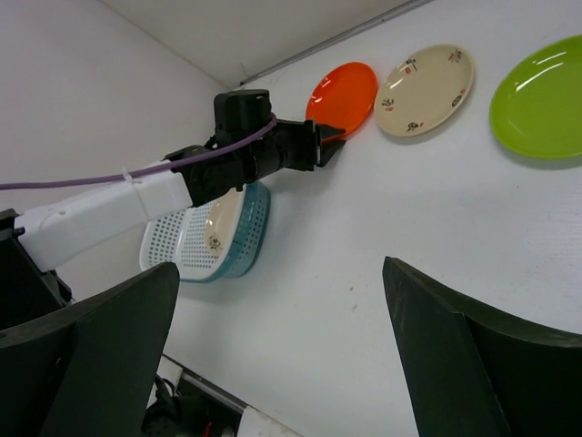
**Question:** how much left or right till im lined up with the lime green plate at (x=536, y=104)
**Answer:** right by 11 inches

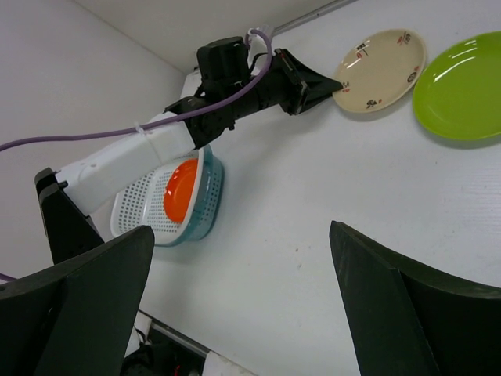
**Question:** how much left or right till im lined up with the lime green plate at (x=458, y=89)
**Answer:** right by 11 inches

